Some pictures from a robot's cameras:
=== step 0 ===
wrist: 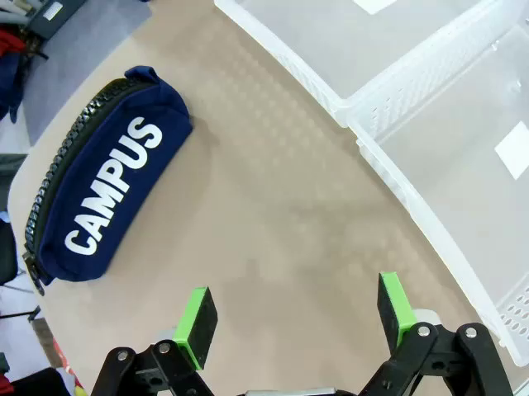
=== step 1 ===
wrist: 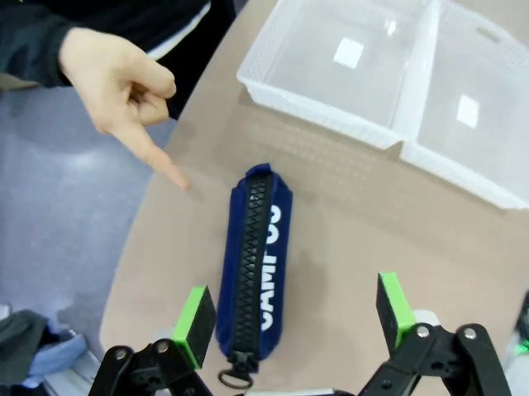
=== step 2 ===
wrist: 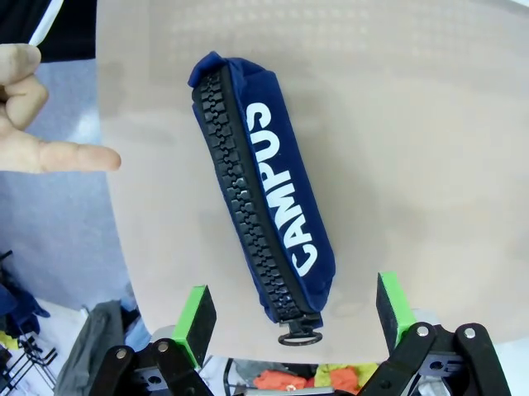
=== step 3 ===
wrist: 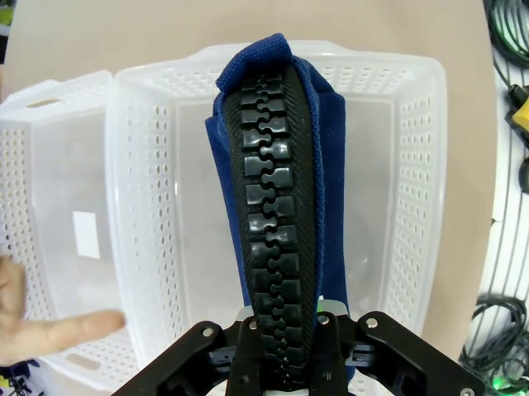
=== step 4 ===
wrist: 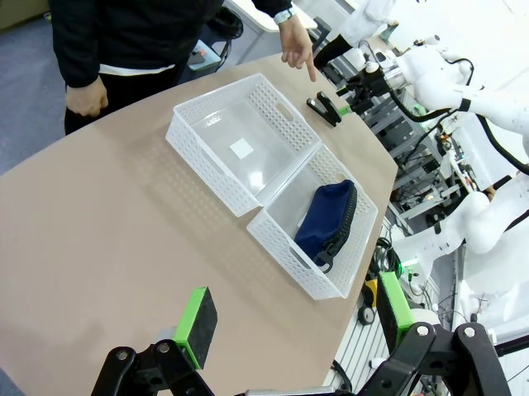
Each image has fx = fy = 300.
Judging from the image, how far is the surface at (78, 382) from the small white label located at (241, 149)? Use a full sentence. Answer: Taking depth into account, the surface at (78, 382) and the small white label located at (241, 149) are 50.1 cm apart.
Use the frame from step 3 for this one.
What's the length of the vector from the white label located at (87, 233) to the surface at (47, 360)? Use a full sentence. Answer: From the white label located at (87, 233) to the surface at (47, 360) it is 16.7 cm.
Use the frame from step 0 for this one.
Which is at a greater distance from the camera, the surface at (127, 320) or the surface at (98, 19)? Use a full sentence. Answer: Looking at the surface at (127, 320) and the surface at (98, 19), the one further back is the surface at (98, 19).
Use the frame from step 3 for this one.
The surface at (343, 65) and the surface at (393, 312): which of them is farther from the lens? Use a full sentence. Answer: Given the surface at (343, 65) and the surface at (393, 312), the farther one from the lens is the surface at (393, 312).
